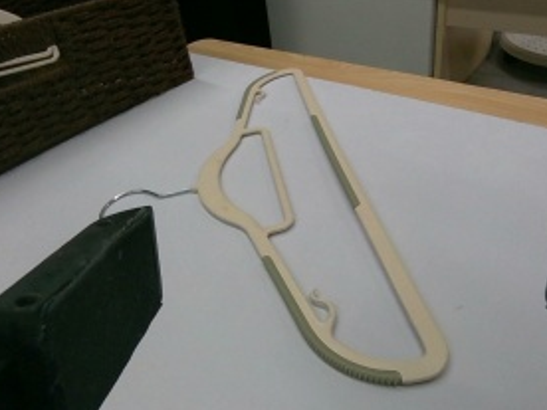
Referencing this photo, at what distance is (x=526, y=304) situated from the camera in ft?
0.764

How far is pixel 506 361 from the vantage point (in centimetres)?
21.1

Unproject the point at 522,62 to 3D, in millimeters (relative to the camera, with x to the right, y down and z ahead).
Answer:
(1082, -621, 1758)

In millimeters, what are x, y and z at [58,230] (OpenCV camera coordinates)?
(-170, 20, 360)

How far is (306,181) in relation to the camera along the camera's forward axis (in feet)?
1.169

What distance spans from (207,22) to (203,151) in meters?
1.189

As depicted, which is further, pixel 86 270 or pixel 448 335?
pixel 448 335

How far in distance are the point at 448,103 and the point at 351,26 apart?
1232 millimetres

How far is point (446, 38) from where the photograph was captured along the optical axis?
143.1 cm

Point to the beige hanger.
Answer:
[322, 246]

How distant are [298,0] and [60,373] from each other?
1.751 metres

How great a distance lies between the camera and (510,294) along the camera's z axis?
24.0 centimetres

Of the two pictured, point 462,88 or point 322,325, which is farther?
point 462,88

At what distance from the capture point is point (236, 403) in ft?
0.731

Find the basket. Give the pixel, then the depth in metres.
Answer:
(24, 107), 0.435 metres

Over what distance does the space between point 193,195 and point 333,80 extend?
0.893 feet

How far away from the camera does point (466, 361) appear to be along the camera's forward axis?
8.48 inches

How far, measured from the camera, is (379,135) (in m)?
0.390

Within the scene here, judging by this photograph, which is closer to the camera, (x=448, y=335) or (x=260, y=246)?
(x=448, y=335)
